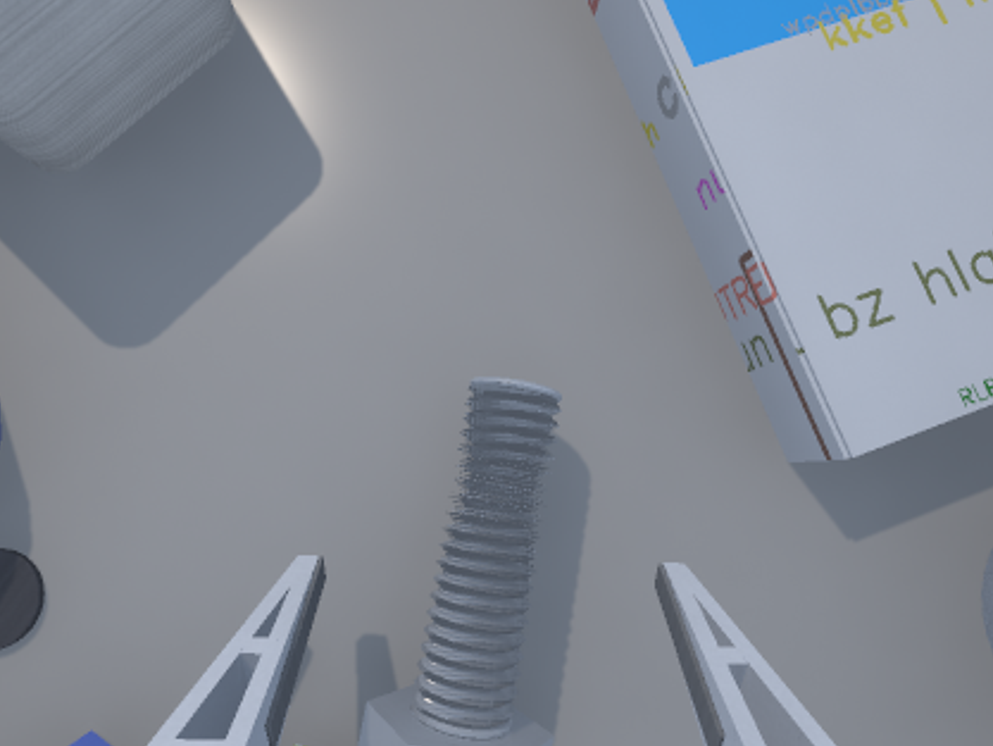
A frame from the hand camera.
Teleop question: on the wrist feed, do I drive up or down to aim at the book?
Up
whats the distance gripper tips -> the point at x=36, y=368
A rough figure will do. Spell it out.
Eleven centimetres
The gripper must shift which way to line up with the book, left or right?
Right
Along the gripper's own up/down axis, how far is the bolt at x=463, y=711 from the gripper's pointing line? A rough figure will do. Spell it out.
Two centimetres down
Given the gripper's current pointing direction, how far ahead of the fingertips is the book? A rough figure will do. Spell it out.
Seven centimetres
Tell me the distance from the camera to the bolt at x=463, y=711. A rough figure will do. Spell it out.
Eleven centimetres
